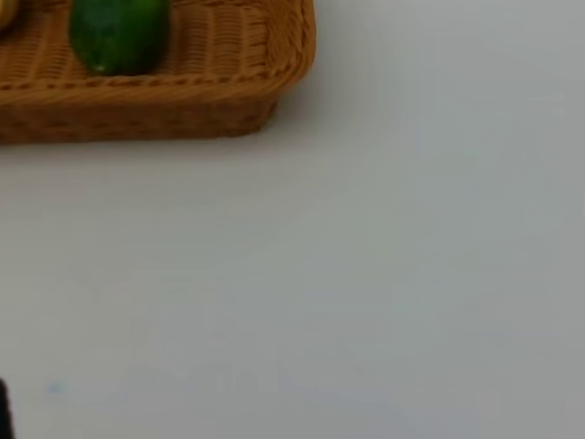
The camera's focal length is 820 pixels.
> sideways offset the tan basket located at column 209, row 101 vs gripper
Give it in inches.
2 inches left
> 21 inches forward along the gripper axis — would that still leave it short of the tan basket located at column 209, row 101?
nope
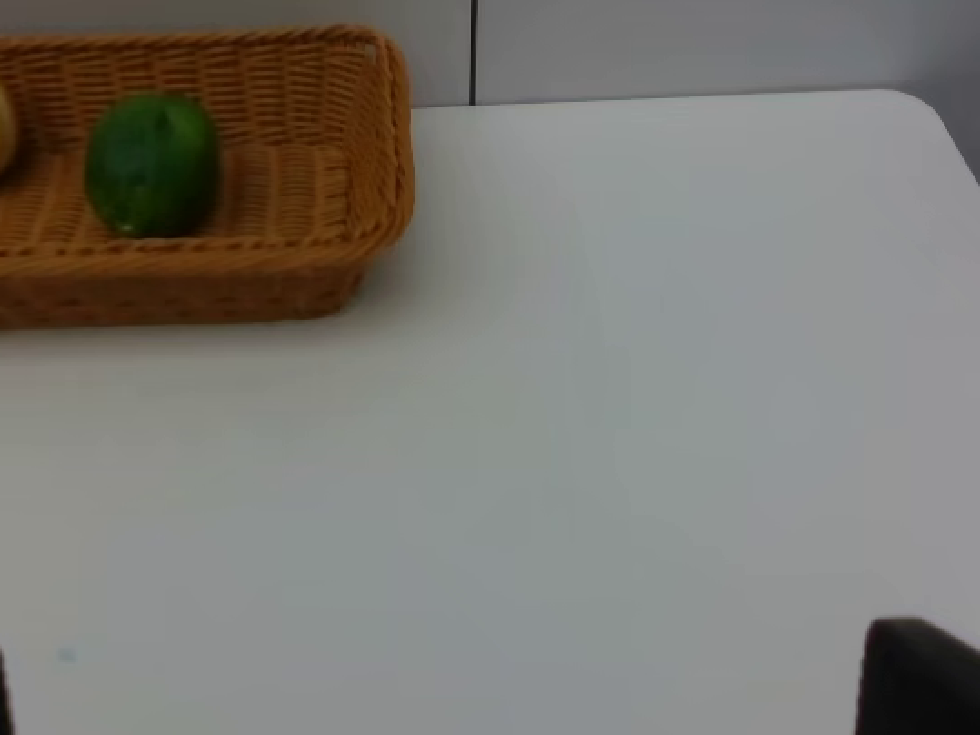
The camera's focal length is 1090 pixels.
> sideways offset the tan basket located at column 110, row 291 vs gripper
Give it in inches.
5 inches left
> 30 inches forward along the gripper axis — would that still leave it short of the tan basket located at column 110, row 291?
nope
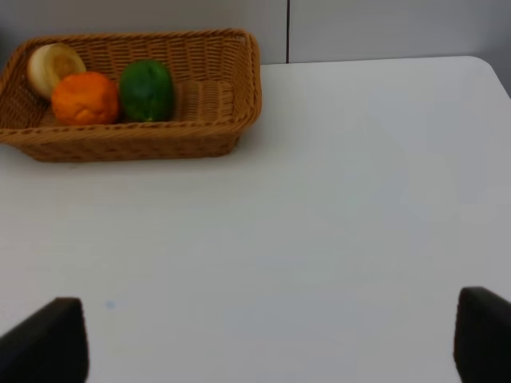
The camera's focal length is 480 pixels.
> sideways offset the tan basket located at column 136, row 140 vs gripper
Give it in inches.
5 inches left
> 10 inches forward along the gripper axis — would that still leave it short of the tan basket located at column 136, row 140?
yep
